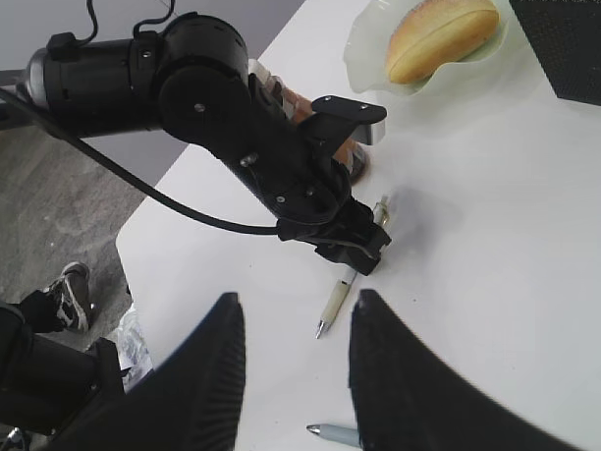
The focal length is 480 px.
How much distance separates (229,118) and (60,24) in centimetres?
100.5

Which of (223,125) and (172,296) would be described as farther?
(172,296)

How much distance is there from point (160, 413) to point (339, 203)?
29.4cm

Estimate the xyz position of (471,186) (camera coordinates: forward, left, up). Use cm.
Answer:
(41.2, -14.6, 3.4)

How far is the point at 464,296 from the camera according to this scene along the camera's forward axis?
37.0 cm

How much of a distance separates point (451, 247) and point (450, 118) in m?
0.140

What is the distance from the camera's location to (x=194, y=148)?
80.9cm

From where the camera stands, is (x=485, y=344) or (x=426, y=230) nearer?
(x=485, y=344)

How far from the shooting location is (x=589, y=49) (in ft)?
1.051

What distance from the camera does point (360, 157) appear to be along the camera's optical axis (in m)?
0.498

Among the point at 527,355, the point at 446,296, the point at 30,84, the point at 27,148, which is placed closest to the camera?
the point at 30,84

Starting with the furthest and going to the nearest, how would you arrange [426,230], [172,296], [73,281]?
[73,281]
[172,296]
[426,230]

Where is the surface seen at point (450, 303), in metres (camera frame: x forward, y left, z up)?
(0.374, -0.115, -0.059)

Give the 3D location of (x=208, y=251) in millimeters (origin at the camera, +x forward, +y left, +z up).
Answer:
(630, 120, -33)

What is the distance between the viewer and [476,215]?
396 mm

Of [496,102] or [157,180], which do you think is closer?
[496,102]

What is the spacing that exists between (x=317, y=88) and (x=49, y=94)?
1.380 ft

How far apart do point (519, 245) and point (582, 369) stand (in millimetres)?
96

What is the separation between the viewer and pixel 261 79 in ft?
1.376

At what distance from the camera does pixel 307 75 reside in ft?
2.237

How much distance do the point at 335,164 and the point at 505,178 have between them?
14.6cm

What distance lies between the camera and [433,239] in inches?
16.21

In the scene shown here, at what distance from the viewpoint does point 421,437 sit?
2.53 inches
